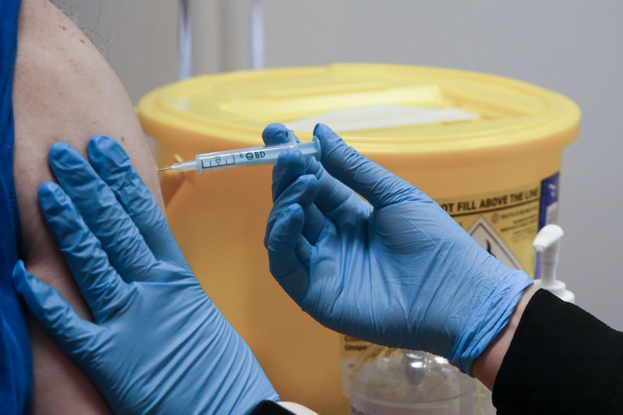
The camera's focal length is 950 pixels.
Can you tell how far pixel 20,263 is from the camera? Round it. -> 18 inches.
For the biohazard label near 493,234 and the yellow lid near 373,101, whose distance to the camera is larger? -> The yellow lid.
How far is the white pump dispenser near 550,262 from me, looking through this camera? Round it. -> 22 inches.
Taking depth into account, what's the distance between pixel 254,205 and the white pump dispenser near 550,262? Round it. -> 7 inches.
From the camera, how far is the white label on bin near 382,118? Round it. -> 25 inches.
